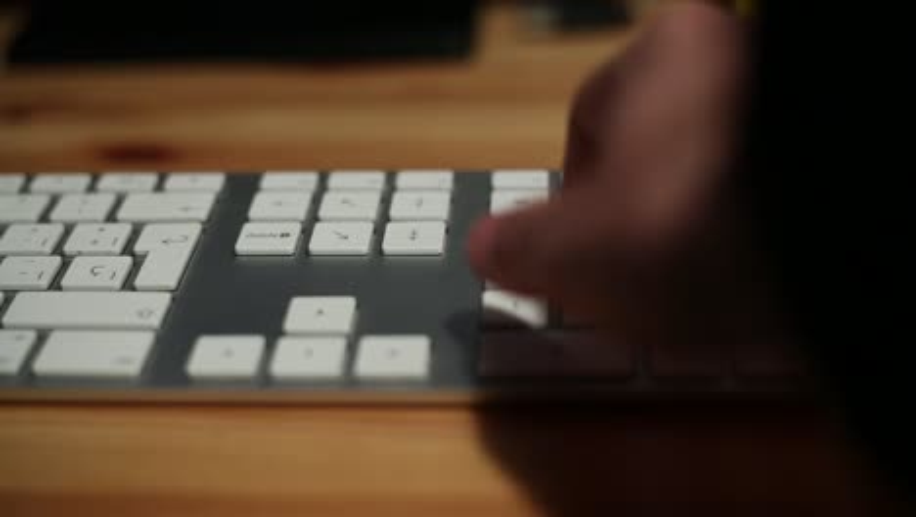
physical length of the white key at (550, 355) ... 1.3 inches
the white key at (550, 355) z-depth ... 11.9 inches
